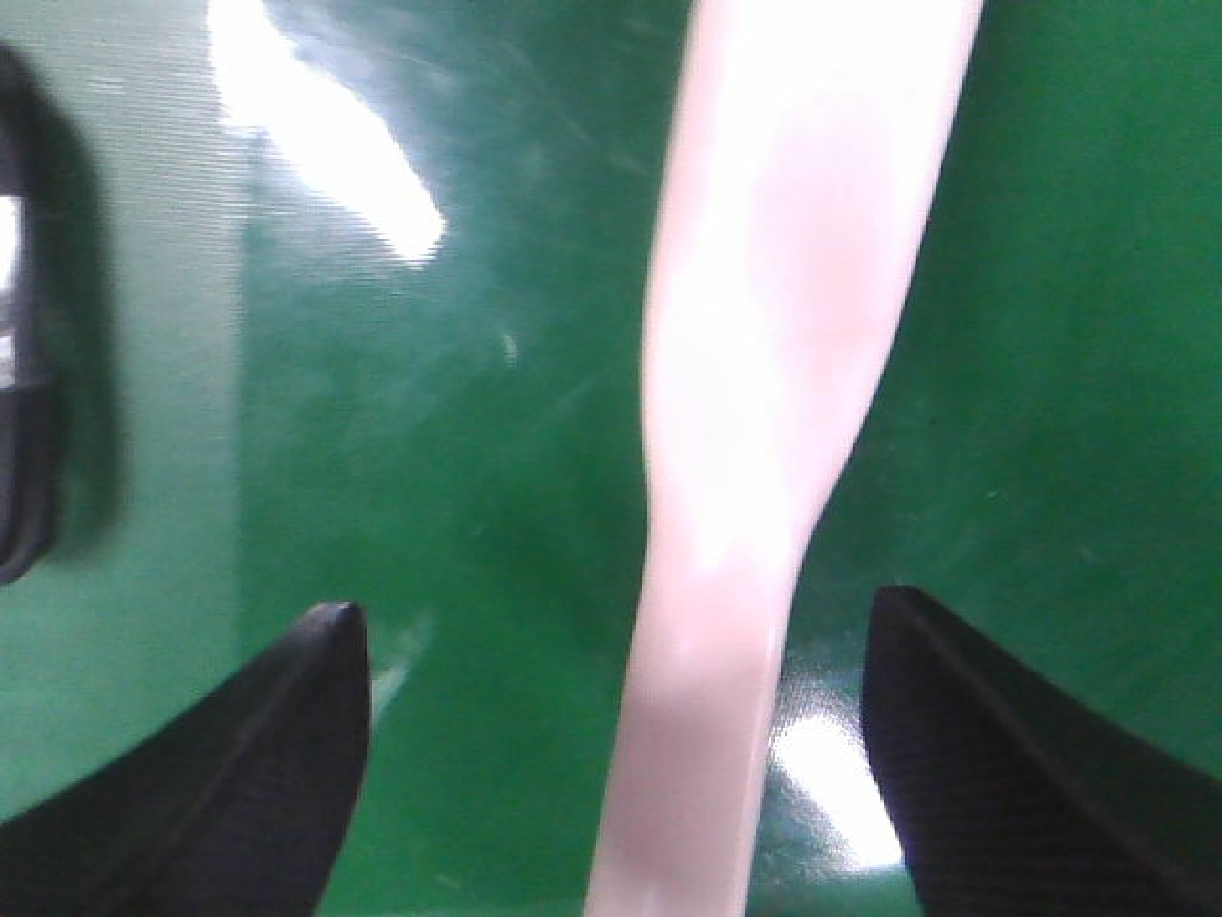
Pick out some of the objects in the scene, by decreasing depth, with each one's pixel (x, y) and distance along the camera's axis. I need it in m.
1. black plastic object: [25, 402]; 0.189 m
2. pink plastic utensil handle: [808, 138]; 0.136 m

